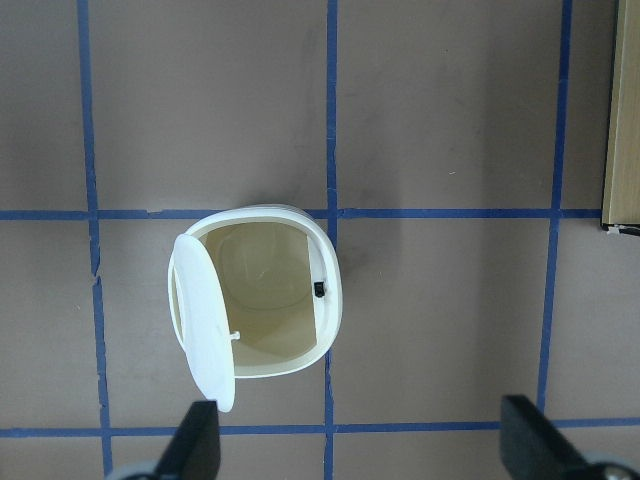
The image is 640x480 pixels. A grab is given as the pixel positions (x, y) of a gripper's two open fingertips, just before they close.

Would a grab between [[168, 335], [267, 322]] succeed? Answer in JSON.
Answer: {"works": true}

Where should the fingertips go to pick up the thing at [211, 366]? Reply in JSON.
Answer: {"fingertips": [[149, 331], [273, 309]]}

